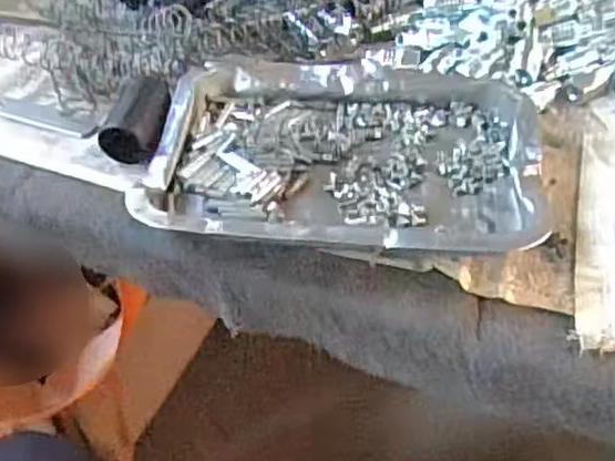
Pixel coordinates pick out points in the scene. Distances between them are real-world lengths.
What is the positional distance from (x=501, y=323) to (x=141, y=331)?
0.690 m

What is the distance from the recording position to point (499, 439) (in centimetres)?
98.1

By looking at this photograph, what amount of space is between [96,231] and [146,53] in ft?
0.566

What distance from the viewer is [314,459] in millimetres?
1010

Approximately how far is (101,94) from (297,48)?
0.524 ft

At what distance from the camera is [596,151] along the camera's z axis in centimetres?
51.2

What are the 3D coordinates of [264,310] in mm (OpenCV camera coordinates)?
(-27, 50, 452)

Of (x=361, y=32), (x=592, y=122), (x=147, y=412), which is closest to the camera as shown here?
(x=592, y=122)

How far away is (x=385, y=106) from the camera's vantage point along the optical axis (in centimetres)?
54.2

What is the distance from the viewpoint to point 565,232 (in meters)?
0.460

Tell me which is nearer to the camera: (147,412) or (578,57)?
(578,57)

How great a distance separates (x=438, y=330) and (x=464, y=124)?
0.180m

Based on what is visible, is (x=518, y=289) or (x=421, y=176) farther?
(x=421, y=176)

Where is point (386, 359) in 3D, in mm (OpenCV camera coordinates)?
(47, 77, 434)

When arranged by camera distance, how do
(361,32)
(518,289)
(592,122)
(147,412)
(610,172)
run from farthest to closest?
(147,412) → (361,32) → (592,122) → (610,172) → (518,289)

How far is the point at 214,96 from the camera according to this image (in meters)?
0.550

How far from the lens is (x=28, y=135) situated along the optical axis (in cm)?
53.4

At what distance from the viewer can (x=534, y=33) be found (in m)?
0.588

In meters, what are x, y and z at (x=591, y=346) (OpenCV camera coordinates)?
(0.155, 0.063, 0.390)

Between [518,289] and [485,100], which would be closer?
[518,289]

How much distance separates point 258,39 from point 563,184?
26.5 centimetres

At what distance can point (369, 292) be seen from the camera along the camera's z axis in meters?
0.430

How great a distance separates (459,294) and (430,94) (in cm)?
18.2
